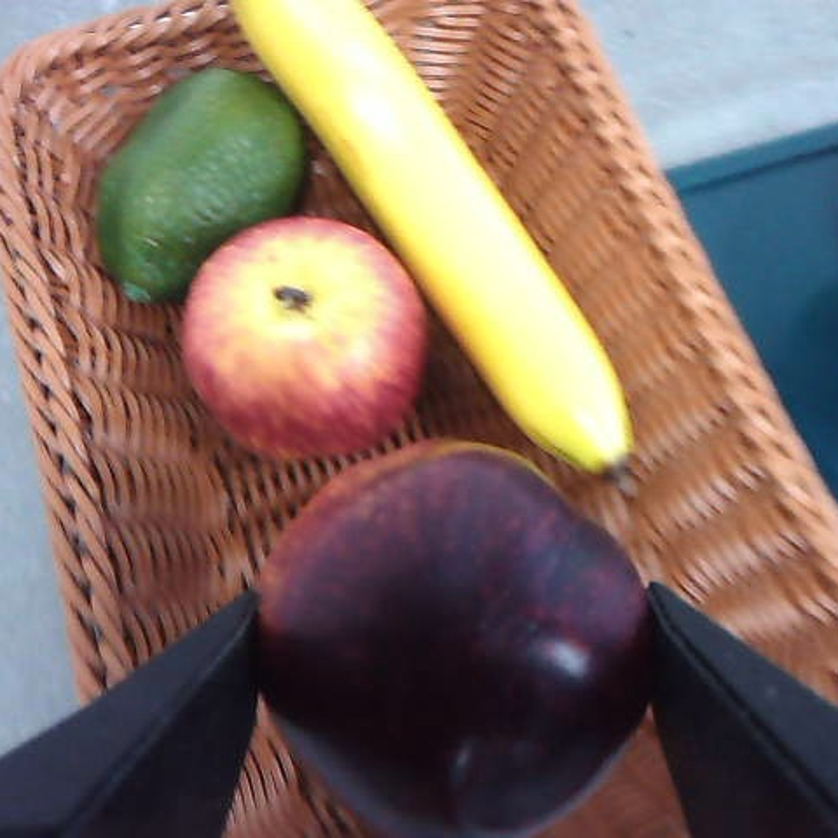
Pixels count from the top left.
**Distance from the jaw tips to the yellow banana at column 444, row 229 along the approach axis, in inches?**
Roughly 5.9 in ahead of the tips.

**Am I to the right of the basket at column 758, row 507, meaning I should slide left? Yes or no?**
No

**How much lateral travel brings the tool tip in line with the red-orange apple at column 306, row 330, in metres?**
About 0.041 m left, I think.

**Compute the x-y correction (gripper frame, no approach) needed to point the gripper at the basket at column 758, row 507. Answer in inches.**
Move the gripper 3.3 in right and 1.2 in down.

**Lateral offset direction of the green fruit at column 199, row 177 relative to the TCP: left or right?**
From what I can see, left.

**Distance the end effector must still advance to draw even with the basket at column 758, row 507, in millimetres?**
Looks like 95 mm.

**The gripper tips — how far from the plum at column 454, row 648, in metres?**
Roughly 0.026 m.

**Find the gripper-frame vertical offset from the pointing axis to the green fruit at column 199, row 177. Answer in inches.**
It's 2.2 in up in the gripper's frame.

